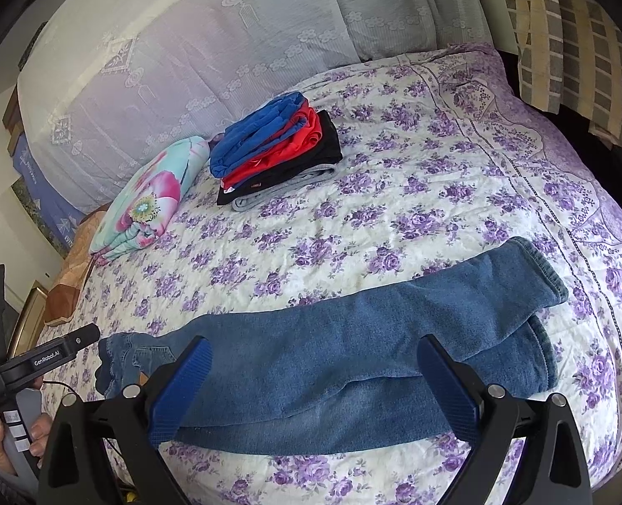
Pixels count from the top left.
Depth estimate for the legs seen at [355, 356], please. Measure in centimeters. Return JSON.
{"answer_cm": 24.4}
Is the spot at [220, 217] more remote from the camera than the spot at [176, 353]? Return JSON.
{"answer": true}
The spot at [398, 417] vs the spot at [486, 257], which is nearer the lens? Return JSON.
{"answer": "spot at [398, 417]"}
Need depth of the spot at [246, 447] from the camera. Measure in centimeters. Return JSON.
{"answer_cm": 20.8}
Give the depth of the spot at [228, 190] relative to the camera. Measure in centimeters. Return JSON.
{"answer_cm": 51.4}
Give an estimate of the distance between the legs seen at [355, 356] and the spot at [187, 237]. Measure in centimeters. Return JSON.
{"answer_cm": 49.0}
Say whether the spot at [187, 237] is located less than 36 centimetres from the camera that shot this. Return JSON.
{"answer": false}
